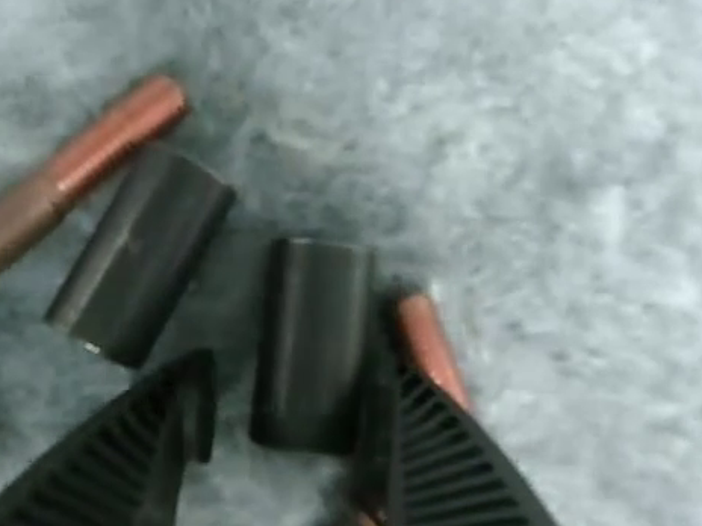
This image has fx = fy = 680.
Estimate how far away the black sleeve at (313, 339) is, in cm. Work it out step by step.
Physical size ≈ 3.3 cm
Endpoints: (298, 449), (328, 243)
Apparent size = √((328 − 298)² + (449 − 243)²) = 208 px
Distance from the camera = focal length × physical size ÷ apparent size = 680 × 3.3 ÷ 208 = 10.8 cm
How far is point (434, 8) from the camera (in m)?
0.13
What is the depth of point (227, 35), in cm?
12.3
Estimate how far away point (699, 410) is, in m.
0.12
